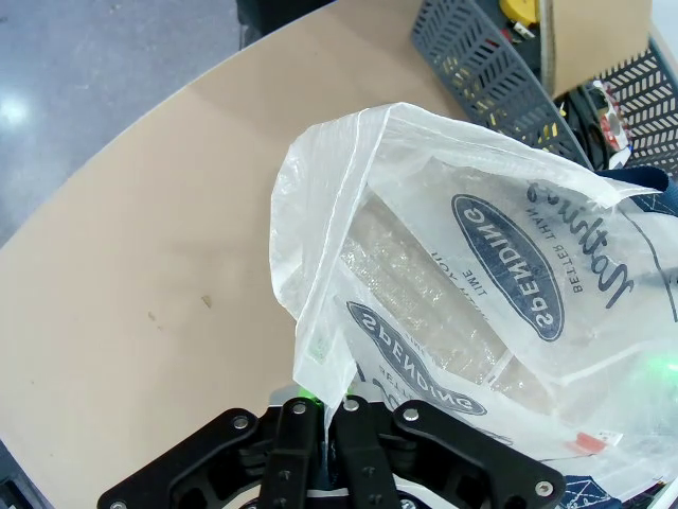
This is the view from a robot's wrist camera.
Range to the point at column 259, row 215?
about 35.1 cm

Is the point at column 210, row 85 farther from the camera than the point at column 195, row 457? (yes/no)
yes

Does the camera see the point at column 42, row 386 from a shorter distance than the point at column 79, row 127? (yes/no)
yes

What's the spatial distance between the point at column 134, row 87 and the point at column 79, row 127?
about 26.2 cm

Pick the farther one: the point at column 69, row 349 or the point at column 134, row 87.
the point at column 134, row 87

